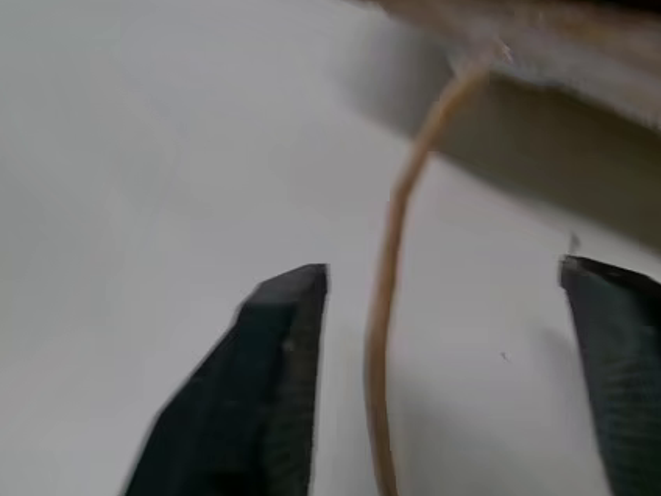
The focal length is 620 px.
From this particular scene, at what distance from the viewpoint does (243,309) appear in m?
0.079

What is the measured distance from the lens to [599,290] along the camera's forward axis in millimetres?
85

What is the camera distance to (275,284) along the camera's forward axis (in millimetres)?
87

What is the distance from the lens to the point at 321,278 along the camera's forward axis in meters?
0.095

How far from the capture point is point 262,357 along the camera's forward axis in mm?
71

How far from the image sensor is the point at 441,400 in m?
0.116

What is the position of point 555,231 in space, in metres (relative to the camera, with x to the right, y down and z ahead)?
(0.054, -0.004, 0.144)

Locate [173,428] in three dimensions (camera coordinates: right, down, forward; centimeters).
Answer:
(-1.7, 1.9, 6.8)

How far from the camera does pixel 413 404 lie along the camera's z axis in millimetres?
117

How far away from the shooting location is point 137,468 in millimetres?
68

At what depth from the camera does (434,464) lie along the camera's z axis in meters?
0.111
